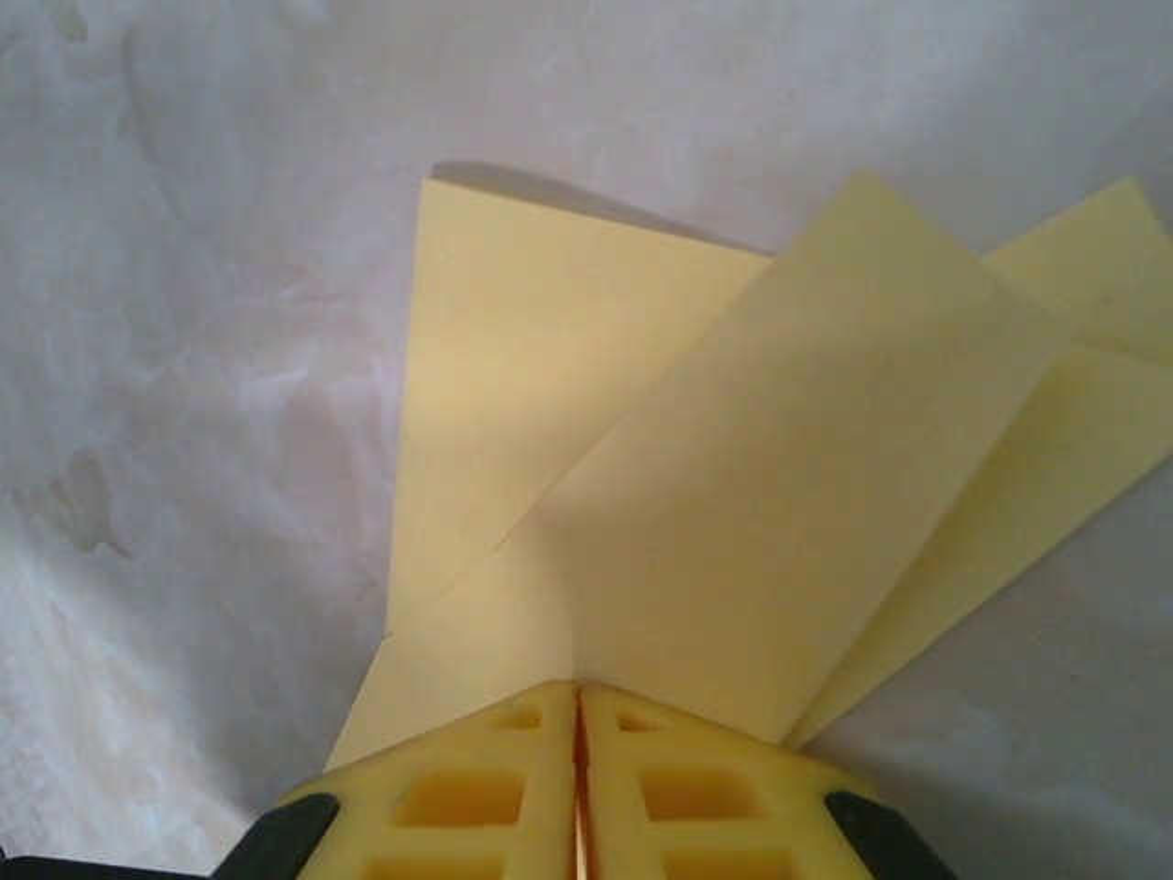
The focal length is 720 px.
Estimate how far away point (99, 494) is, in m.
0.174
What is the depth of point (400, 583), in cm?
11.0
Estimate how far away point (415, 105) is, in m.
0.088
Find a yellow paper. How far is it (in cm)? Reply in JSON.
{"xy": [1093, 429], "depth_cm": 5.4}
